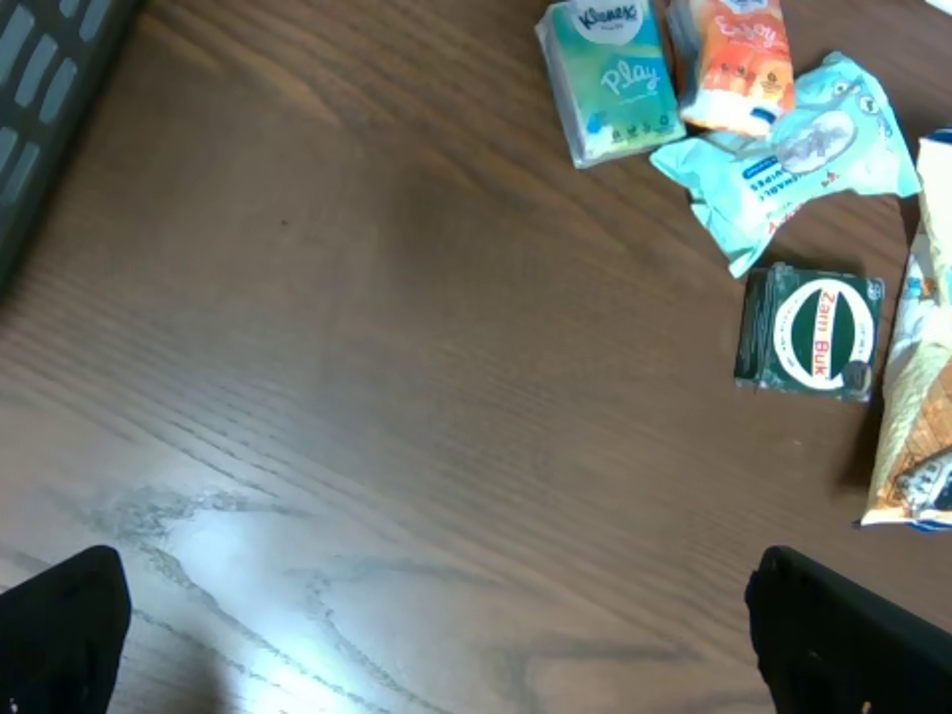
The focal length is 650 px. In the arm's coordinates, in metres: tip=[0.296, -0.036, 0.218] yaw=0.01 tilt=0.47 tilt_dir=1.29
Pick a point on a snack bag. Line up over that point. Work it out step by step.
Snack bag: pixel (835, 149)
Where the gripper would land: (364, 420)
Error right in the image ≈ 0.221 m
Error up in the image ≈ 0.134 m
Image right, in the arm's axes = (cos(yaw), sin(yaw)) = (cos(0.01), sin(0.01)) = (1.000, 0.010)
Image up, in the arm's axes = (-sin(yaw), cos(yaw)) = (-0.010, 1.000)
Move = error right · image right + error up · image up = 0.221 · (1.000, 0.010) + 0.134 · (-0.010, 1.000) = (0.220, 0.136) m
Target = tip + move = (0.296, -0.036) + (0.220, 0.136) = (0.516, 0.100) m
Length of the move = √(0.220² + 0.136²) = 0.259 m
Already lined up (within 0.02 m)? 0.259 ≥ 0.02, so no
